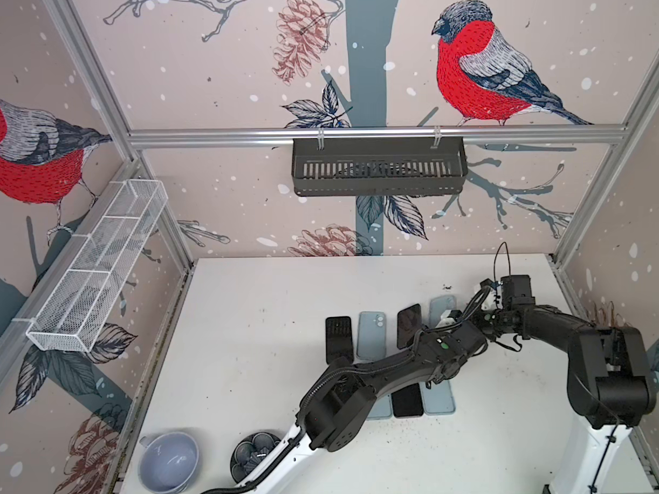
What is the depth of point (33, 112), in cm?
71.5
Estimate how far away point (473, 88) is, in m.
0.913
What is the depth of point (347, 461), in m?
0.851
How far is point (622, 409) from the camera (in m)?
0.539
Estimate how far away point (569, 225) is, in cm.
120.0
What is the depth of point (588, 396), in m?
0.541
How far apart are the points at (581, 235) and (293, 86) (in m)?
0.932
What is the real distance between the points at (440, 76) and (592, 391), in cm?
73.8
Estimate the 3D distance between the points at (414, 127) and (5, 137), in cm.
82.2
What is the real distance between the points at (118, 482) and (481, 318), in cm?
87.9
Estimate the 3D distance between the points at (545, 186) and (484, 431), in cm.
69.6
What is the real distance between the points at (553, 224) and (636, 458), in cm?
67.3
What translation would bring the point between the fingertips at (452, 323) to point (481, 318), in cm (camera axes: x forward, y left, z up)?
-9.9, -4.2, 2.0
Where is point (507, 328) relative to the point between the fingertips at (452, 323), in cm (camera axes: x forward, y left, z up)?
-19.8, -6.6, 0.5
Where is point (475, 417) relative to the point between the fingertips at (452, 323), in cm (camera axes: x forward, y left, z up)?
-11.5, -2.5, -20.9
